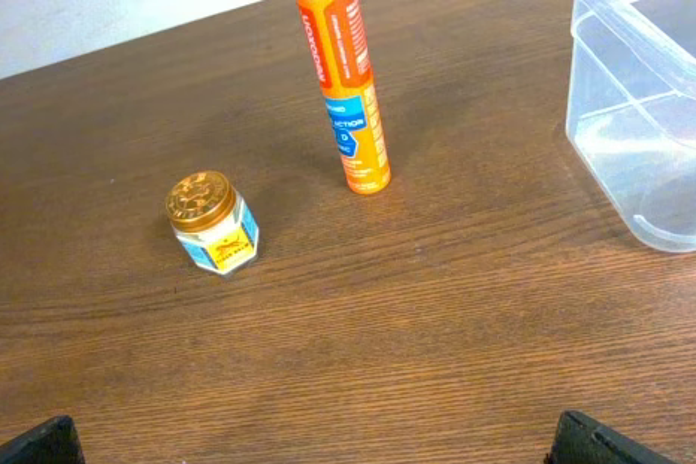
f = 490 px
Starting at the small gold-lidded jar in the picture, would you move down or up to reach the container at 344,54?
Up.
Which way, left or right, should the container at 344,54 be dragged across the image to reach the small gold-lidded jar?
Left.
Would moving the gripper ahead by 0.1 m carry its fingertips past the container at 344,54?
No.
